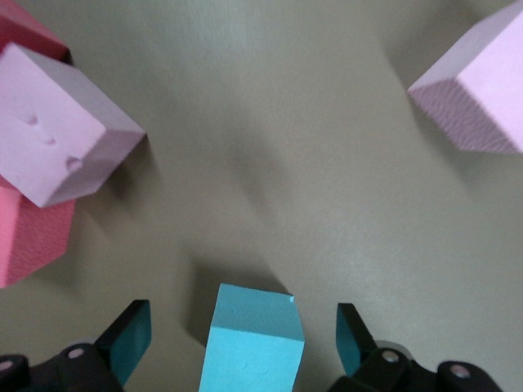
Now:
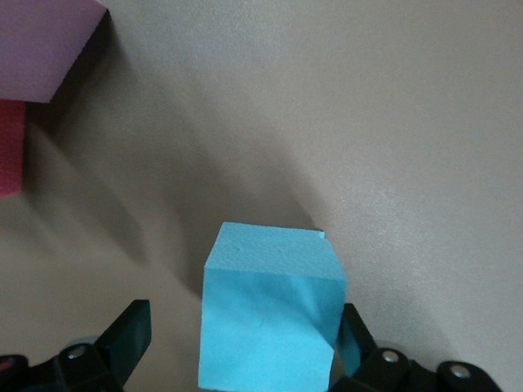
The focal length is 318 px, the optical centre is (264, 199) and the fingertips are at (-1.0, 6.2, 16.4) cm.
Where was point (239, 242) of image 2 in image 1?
[233, 305]
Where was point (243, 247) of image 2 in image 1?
[236, 309]
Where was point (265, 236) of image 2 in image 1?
[251, 299]
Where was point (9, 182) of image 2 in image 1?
[58, 247]
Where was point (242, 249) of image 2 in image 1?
[235, 311]
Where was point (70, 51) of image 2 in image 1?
[116, 161]
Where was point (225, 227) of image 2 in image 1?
[222, 289]
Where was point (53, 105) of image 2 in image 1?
[97, 195]
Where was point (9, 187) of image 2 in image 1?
[57, 250]
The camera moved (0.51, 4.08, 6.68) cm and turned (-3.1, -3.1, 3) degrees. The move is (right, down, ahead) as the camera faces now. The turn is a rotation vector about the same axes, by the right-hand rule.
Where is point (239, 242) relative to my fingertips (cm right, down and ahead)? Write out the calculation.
Match in image 1: (233, 305)
Lens distortion: small
With the camera's turn undone = (233, 305) rotated by (3.1, 3.1, -3) degrees = (256, 287)
Disparity in y = 287 − 242 = 45 px
Pixels from centre = 287 − 199 = 88 px
Depth = (focal length × move down − pixels from centre × move ahead) / disparity = (318 × 4.08 − 88 × 6.68) / 45 = (1297.44 − 587.84) / 45 = 709.6 / 45 = 15.8 cm
Right of the camera = (x − centre x) × depth / focal length = (239 − 264) × 15.8 / 318 = -1.2 cm
Down from the camera = (y − centre y) × depth / focal length = (242 − 199) × 15.8 / 318 = 2.1 cm
From the fingertips = (right, down, depth) − fingertips = (-1.2, 2.1, 15.8) − (-1.0, 6.2, 16.4) = (-0.2, -4.1, -0.6) cm
Would closing now pinch that exact spot? no
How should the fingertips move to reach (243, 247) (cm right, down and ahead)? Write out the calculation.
Match in image 1: (236, 309)
Lens distortion: small
With the camera's turn undone = (236, 309) rotated by (3.1, 3.1, -3) degrees = (259, 291)
Disparity in y = 291 − 247 = 44 px
Pixels from centre = 291 − 199 = 92 px
Depth = (focal length × move down − pixels from centre × move ahead) / disparity = (318 × 4.08 − 92 × 6.68) / 44 = (1297.44 − 614.56) / 44 = 682.88 / 44 = 15.5 cm
Right of the camera = (x − centre x) × depth / focal length = (243 − 264) × 15.5 / 318 = -1.0 cm
Down from the camera = (y − centre y) × depth / focal length = (247 − 199) × 15.5 / 318 = 2.3 cm
From the fingertips = (right, down, depth) − fingertips = (-1.0, 2.3, 15.5) − (-1.0, 6.2, 16.4) = (0.0, -3.9, -0.9) cm
Would closing now pinch that exact spot? no
